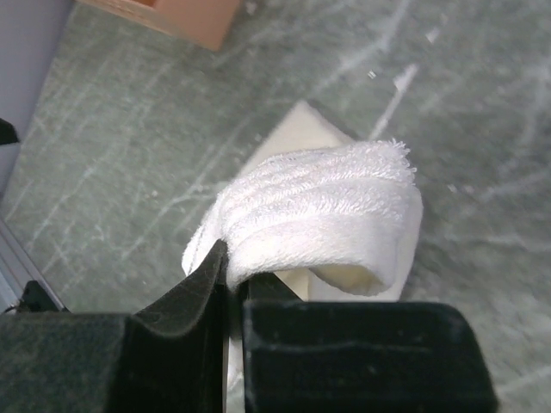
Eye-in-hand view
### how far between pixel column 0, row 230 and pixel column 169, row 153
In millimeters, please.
My estimate is 390 mm.

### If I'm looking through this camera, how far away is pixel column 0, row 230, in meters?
Pixel column 0, row 230 sits about 0.587 m away.

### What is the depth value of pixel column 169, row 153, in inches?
Estimated at 16.2 in.

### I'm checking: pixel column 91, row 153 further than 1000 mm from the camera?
no

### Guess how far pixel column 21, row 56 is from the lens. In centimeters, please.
Depth: 53.0 cm.

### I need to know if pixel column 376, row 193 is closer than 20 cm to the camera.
yes

